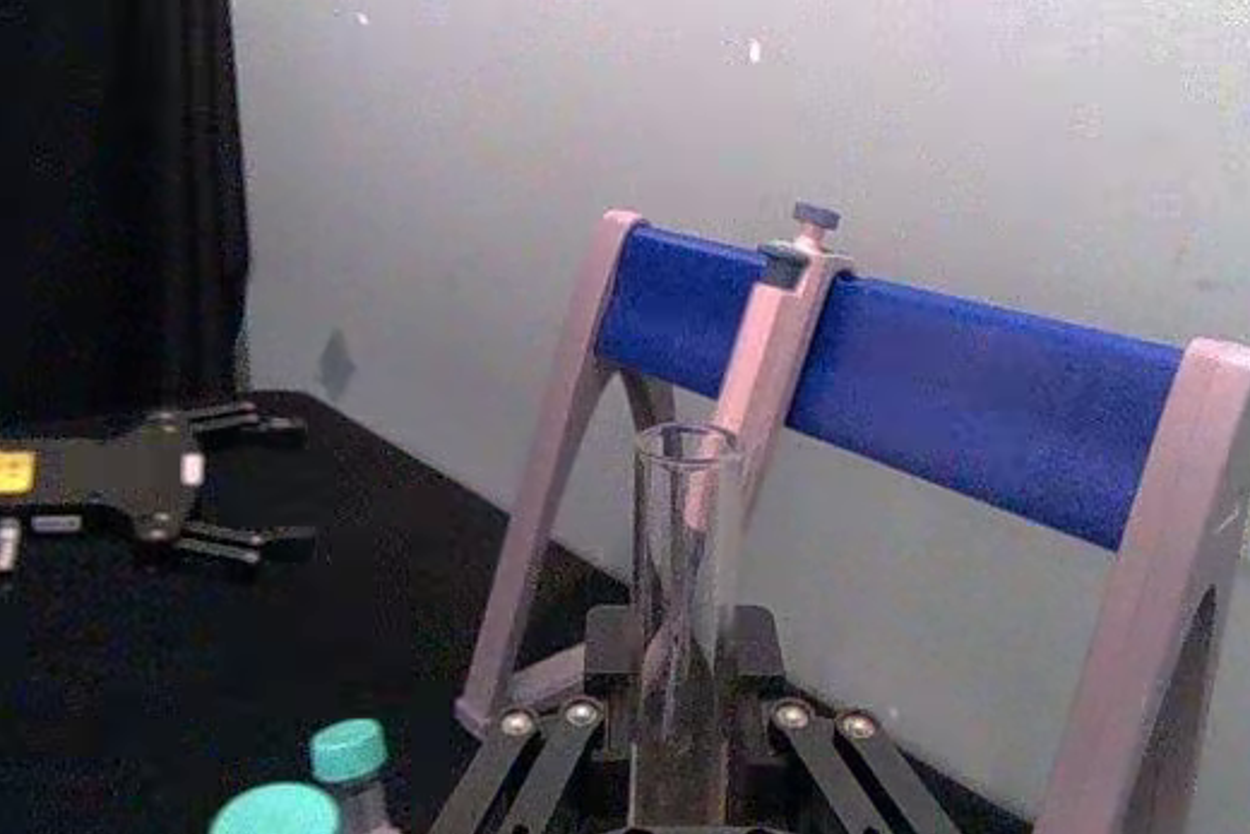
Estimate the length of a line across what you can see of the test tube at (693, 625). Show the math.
True size ≈ 1.4 cm
Opposite edges: (639, 624), (730, 626)
Size in the image = √((730 - 639)² + (626 - 624)²) = 91 px
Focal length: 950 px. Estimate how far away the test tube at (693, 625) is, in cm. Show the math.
Distance from the camera = focal length × true size / size in the image = 950 × 1.4 / 91 = 14.6 cm
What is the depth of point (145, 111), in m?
1.006
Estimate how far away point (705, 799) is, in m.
0.144
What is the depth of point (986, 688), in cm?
48.6
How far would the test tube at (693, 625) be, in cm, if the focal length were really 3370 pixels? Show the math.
Distance from the camera = focal length × true size / size in the image = 3370 × 1.4 / 91 = 51.8 cm
